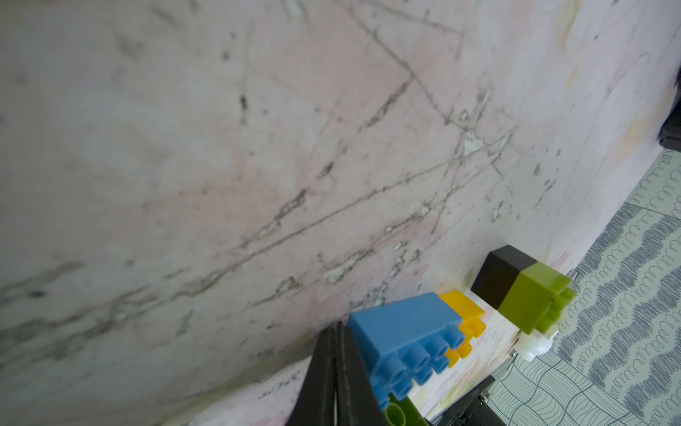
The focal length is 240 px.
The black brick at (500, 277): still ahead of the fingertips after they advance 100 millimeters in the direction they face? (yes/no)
No

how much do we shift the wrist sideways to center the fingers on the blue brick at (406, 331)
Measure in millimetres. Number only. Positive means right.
+29

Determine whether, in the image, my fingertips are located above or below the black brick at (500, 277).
Below

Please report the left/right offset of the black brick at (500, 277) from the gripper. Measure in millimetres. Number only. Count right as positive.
+107

